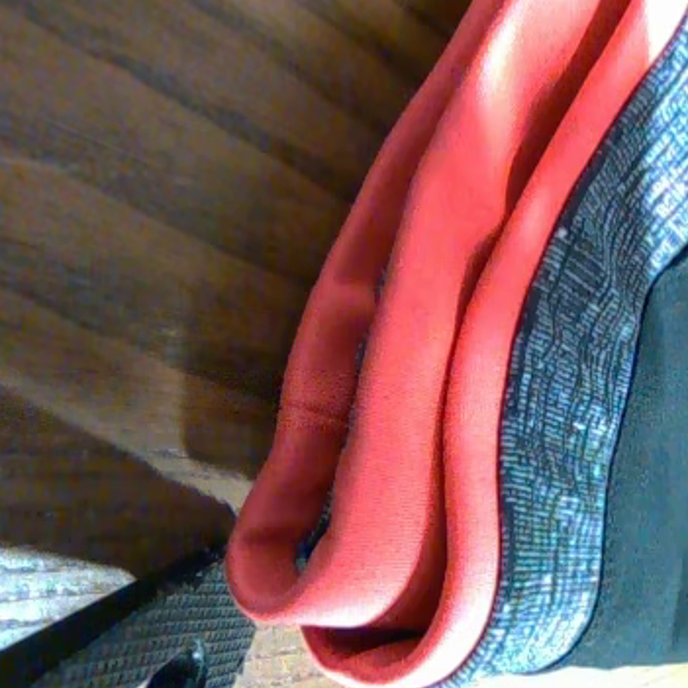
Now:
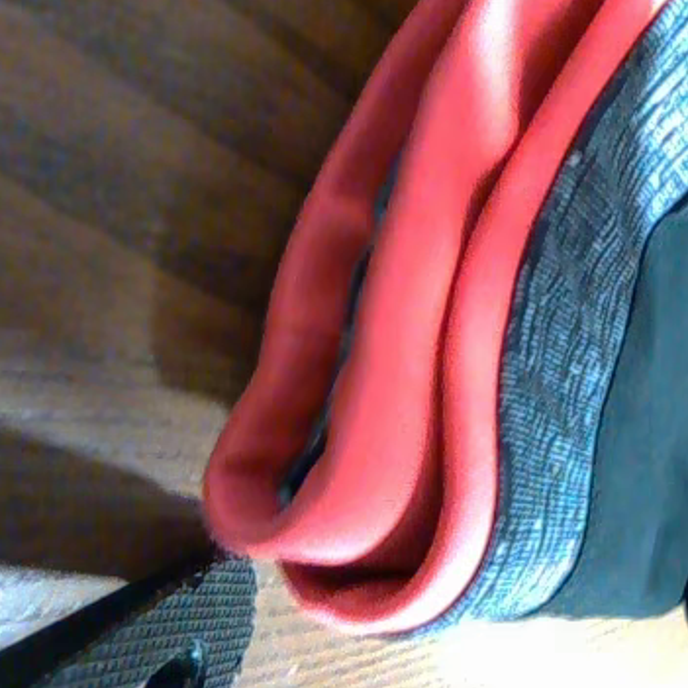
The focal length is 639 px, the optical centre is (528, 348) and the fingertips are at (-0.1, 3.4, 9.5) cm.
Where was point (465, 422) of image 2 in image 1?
[466, 487]
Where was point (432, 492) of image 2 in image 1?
[436, 558]
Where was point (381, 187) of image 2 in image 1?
[381, 271]
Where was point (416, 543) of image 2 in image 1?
[424, 606]
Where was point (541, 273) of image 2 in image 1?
[537, 339]
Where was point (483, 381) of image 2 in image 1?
[482, 446]
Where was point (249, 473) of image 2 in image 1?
[266, 543]
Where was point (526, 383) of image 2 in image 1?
[526, 444]
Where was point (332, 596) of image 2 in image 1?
[345, 660]
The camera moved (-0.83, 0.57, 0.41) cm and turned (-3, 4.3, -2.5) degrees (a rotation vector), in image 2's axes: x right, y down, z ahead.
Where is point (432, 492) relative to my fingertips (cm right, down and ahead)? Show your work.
Match in image 1: (436, 558)
Lens distortion: small
With the camera's turn undone = (436, 558) rotated by (3, -4.3, 2.5) degrees = (380, 519)
Disparity in x = 380 - 432 = -52 px
Pixels from centre = 380 - 528 = -148 px
Depth = (focal length · move right - pixels from centre · move ahead) / disparity = (639 · (-0.83) - (-148) · 0.41) / (-52) = (-530.37 - (-60.68)) / (-52) = -469.69 / (-52) = 9.0 cm
Right of the camera = (x - centre x) · depth / focal length = (432 - 528) · 9.0 / 639 = -1.4 cm
Down from the camera = (y - centre y) · depth / focal length = (492 - 348) · 9.0 / 639 = 2.0 cm
Offset = (right, down, depth) - fingertips = (-1.4, 2.0, 9.0) - (-0.1, 3.4, 9.5) = (-1.3, -1.4, -0.5) cm
Between the fingers? maybe
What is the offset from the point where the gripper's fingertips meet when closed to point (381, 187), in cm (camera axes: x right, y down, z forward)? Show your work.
Match in image 1: (381, 271)
Lens distortion: small
With the camera's turn undone = (381, 271) rotated by (3, -4.3, 2.5) degrees = (332, 227)
Disparity in x = 332 - 381 = -49 px
Pixels from centre = 332 - 528 = -196 px
Depth = (focal length · move right - pixels from centre · move ahead) / disparity = (639 · (-0.83) - (-196) · 0.41) / (-49) = (-530.37 - (-80.36)) / (-49) = -450.01 / (-49) = 9.2 cm
Right of the camera = (x - centre x) · depth / focal length = (381 - 528) · 9.2 / 639 = -2.1 cm
Down from the camera = (y - centre y) · depth / focal length = (187 - 348) · 9.2 / 639 = -2.3 cm
Offset = (right, down, depth) - fingertips = (-2.1, -2.3, 9.2) - (-0.1, 3.4, 9.5) = (-2.0, -5.7, -0.3) cm
Between the fingers? no
